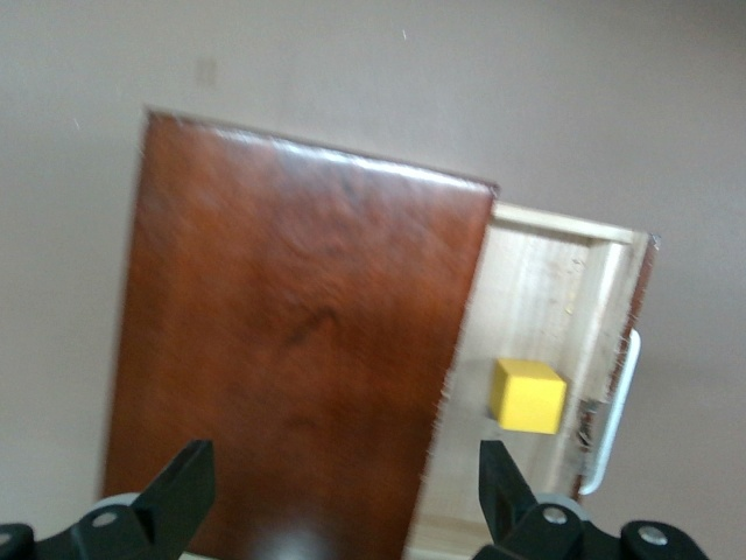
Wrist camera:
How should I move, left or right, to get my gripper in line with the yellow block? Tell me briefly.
Right for the yellow block.
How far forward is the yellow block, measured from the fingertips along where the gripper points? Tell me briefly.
Approximately 21.1 centimeters.
